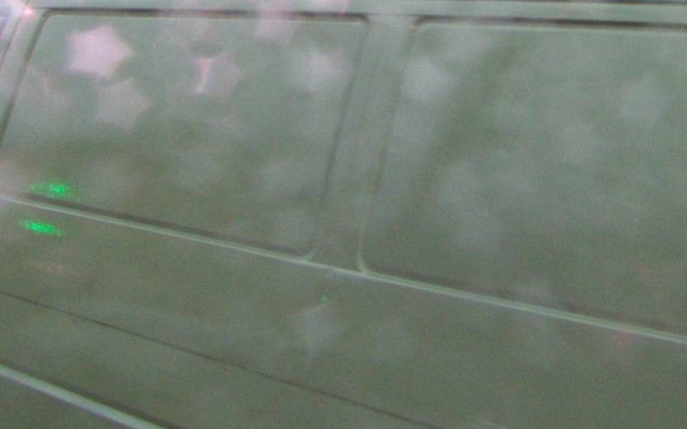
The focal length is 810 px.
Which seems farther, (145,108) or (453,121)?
(145,108)

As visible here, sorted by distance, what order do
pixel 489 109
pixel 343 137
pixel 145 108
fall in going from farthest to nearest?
pixel 145 108 > pixel 343 137 > pixel 489 109

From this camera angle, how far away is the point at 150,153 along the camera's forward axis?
1994 mm

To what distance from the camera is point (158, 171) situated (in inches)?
76.5

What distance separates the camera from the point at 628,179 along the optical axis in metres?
1.23

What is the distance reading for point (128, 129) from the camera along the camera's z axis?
81.3 inches

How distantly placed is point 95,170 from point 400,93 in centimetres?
88

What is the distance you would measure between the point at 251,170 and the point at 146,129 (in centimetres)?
48

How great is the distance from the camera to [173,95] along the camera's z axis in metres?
2.00

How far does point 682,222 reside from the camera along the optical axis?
1.35m

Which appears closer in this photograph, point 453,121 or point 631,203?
point 631,203

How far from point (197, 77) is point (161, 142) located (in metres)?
0.18

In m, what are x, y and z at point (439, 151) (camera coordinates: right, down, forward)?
(0.19, -0.12, 1.62)

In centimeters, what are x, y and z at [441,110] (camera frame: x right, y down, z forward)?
(18, -18, 146)

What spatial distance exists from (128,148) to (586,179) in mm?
1194

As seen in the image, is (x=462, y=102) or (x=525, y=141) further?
(x=462, y=102)

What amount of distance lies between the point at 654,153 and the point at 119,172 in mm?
1310

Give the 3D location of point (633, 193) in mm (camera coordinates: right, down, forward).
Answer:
(426, -30, 1170)

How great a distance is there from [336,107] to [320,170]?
14 centimetres

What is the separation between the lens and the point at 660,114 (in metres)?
1.24

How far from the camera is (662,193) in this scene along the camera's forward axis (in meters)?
1.21

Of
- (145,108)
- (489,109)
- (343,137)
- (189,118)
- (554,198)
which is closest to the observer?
(554,198)

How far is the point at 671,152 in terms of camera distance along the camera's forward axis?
122cm
